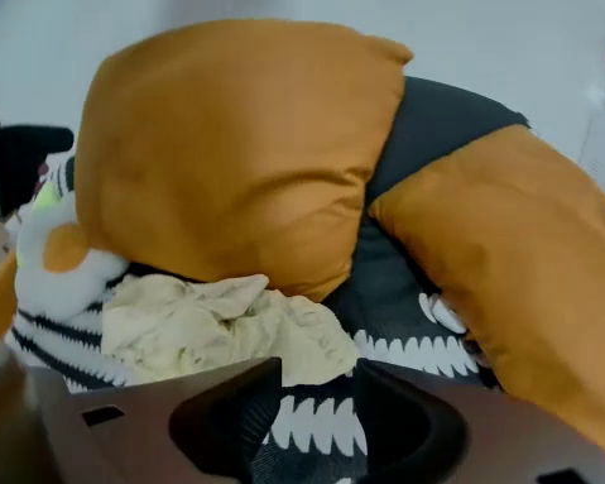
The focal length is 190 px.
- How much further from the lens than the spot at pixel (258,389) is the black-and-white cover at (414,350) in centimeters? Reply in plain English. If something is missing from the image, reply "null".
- Around 9 centimeters, I think.
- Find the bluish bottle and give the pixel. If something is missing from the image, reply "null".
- null
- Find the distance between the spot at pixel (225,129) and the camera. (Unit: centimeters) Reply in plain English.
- It's about 17 centimeters away.
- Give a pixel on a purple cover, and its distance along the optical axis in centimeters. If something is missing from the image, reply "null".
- null
